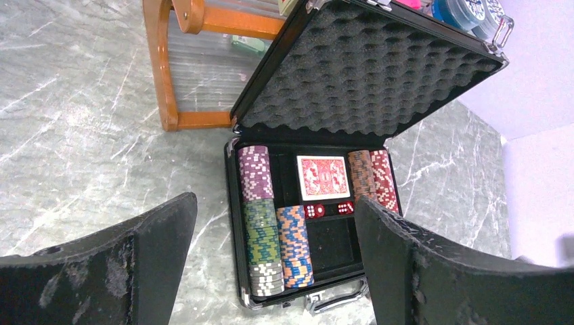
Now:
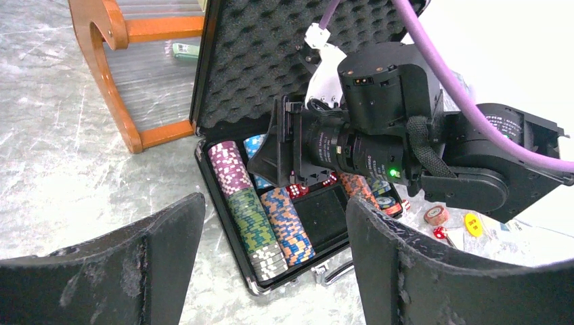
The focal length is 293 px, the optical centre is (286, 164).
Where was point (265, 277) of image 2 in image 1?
[259, 293]
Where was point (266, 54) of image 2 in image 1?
[328, 74]
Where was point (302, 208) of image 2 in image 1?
[312, 230]
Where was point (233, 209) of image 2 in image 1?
[248, 216]
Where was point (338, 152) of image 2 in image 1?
moved
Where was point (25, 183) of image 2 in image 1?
[55, 133]
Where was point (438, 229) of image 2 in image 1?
hidden
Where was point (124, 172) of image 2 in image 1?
[151, 147]
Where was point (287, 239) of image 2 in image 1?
[291, 260]
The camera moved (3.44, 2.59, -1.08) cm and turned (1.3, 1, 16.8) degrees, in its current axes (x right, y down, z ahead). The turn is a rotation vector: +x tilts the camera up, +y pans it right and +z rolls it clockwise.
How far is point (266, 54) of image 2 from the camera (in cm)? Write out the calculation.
Match in image 1: (328, 74)
Lens distortion: small
Without the rotation = (328, 74) rotated by (-1.3, -1, -16.8) degrees = (296, 74)
Parallax in x = 296 − 266 = 30 px
Pixels from centre = 296 − 286 = 10 px
Depth = (focal length × move right − pixels from centre × move ahead) / parallax = (293 × 3.44 − 10 × (-1.08)) / 30 = (1007.92 − (-10.8)) / 30 = 1018.72 / 30 = 34.0 cm
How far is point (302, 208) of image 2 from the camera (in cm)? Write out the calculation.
Match in image 1: (312, 230)
Lens distortion: small
Without the rotation = (312, 230) rotated by (-1.3, -1, -16.8) degrees = (326, 227)
Parallax in x = 326 − 302 = 24 px
Pixels from centre = 326 − 286 = 40 px
Depth = (focal length × move right − pixels from centre × move ahead) / parallax = (293 × 3.44 − 40 × (-1.08)) / 24 = (1007.92 − (-43.2)) / 24 = 1051.12 / 24 = 43.8 cm
